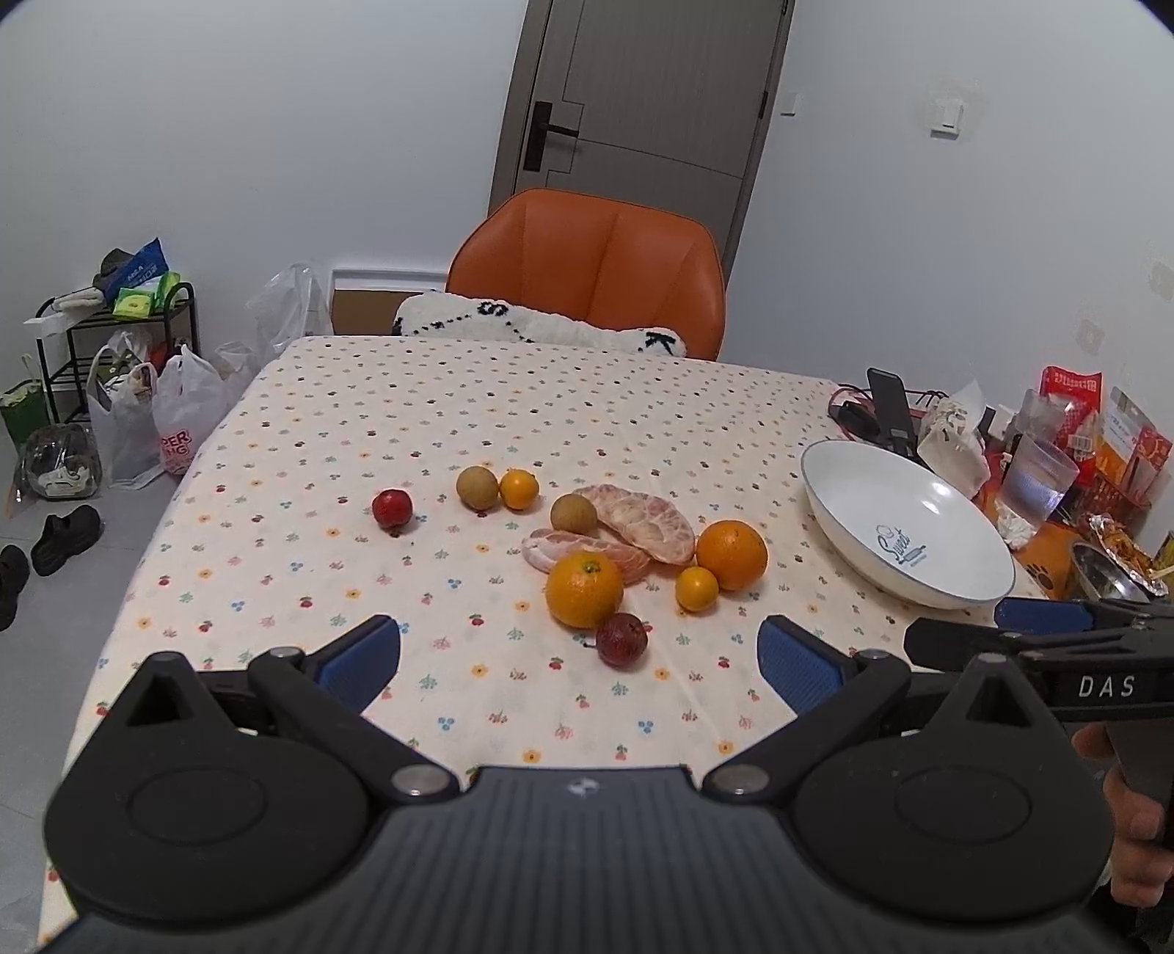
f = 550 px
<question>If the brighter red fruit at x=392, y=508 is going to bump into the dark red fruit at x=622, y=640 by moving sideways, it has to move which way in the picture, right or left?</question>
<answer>Right.</answer>
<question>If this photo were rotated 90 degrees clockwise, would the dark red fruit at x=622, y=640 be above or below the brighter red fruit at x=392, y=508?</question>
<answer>Below.</answer>
